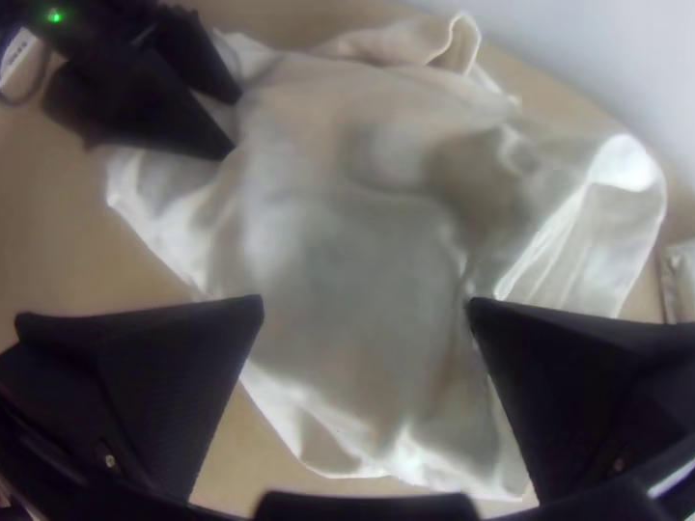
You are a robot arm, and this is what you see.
Which has the lower depth value, the surface at (x=292, y=337) or the surface at (x=264, y=65)? The surface at (x=292, y=337)
Which has the lower depth value, the surface at (x=129, y=262) or the surface at (x=154, y=465)? The surface at (x=154, y=465)
From the camera, how far is the surface at (x=282, y=126)? Roughly 15.5 cm
Q: distance between the surface at (x=331, y=159) and the surface at (x=292, y=337)? Roughly 8.3 cm
